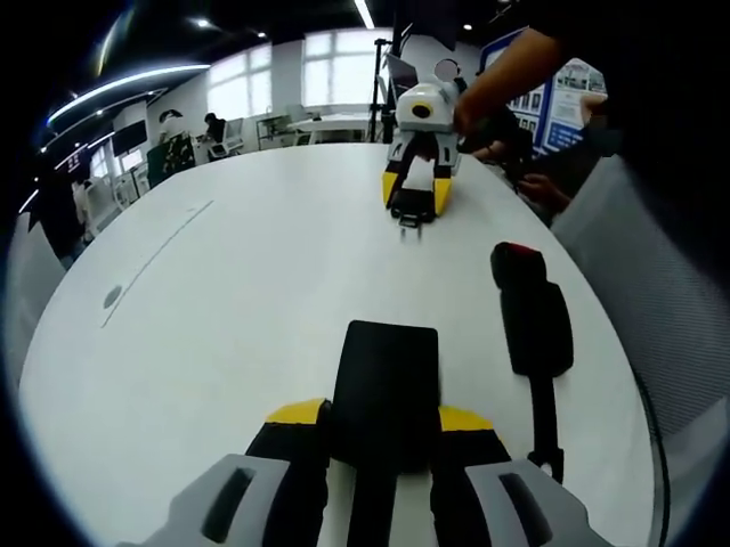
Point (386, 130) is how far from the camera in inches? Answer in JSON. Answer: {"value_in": 33.1}
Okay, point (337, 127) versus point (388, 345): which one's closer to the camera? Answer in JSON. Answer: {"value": "point (388, 345)"}
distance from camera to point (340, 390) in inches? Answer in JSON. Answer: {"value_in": 4.0}
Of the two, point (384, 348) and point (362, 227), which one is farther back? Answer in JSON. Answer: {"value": "point (362, 227)"}
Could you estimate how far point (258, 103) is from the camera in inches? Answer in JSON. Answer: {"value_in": 113.4}
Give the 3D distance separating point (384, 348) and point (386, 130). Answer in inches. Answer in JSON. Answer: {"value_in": 39.8}
